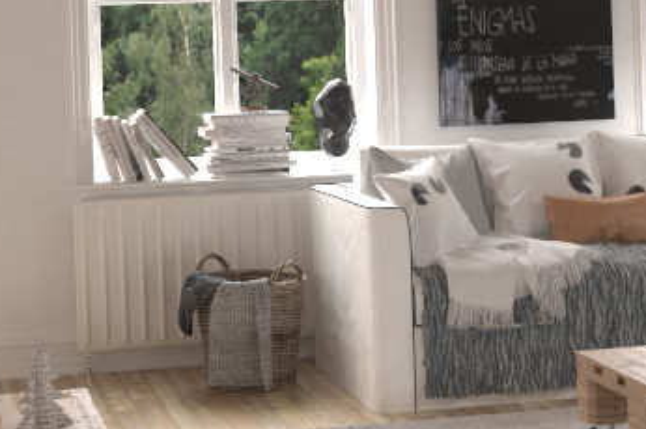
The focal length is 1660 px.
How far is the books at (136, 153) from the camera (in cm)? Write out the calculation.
Endpoints: (127, 119), (149, 180)
True size: about 23.5 cm
Apparent size = sqrt((149 - 127)^2 + (180 - 119)^2) = 65 px
Depth = focal length * true size / apparent size = 1660 * 23.5 / 65 = 600.2 cm
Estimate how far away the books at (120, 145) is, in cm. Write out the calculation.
Endpoints: (104, 116), (128, 183)
True size: about 25.6 cm
Apparent size = sqrt((128 - 104)^2 + (183 - 116)^2) = 71 px
Depth = focal length * true size / apparent size = 1660 * 25.6 / 71 = 598.5 cm
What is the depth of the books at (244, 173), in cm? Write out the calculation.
Endpoints: (208, 174), (289, 171)
True size: about 29.7 cm
Apparent size = sqrt((289 - 208)^2 + (174 - 171)^2) = 81 px
Depth = focal length * true size / apparent size = 1660 * 29.7 / 81 = 608.7 cm
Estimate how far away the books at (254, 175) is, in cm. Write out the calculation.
Endpoints: (211, 176), (289, 174)
True size: about 28.5 cm
Apparent size = sqrt((289 - 211)^2 + (176 - 174)^2) = 78 px
Depth = focal length * true size / apparent size = 1660 * 28.5 / 78 = 606.5 cm
